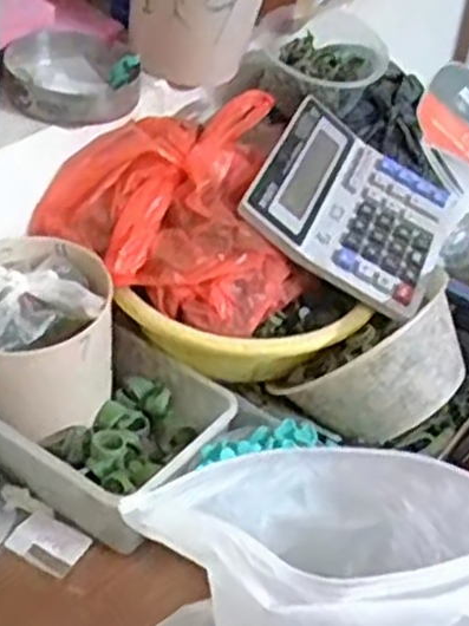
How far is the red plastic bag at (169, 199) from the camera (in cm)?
67.4
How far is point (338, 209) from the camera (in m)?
0.686
